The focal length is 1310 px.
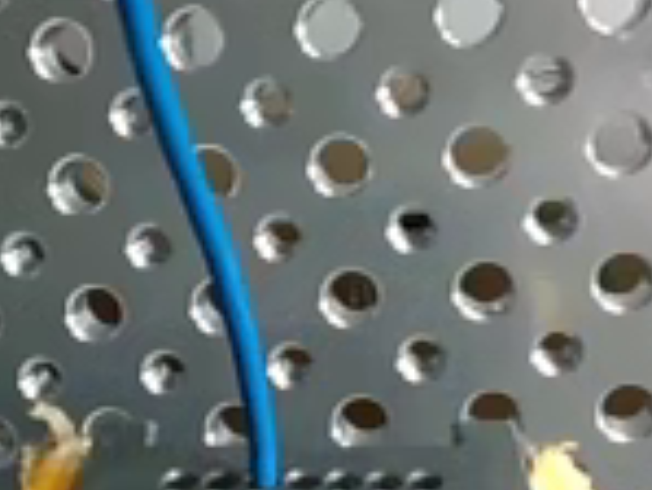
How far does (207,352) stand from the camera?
202mm

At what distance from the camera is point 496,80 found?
191mm

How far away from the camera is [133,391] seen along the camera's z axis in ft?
0.672

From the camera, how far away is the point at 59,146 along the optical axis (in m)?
0.199

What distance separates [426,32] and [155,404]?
0.070 m

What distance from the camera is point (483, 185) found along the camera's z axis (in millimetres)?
194

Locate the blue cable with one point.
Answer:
(168, 107)

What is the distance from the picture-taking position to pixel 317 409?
0.665 ft

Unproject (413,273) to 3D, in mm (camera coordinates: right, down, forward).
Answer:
(13, 4, 197)

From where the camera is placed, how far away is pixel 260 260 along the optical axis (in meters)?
0.199

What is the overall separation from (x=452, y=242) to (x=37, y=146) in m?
0.064

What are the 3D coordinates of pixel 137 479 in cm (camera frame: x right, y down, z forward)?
(-1.8, 2.3, 12.6)

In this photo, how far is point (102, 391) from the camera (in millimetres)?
205

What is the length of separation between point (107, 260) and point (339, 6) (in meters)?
0.052
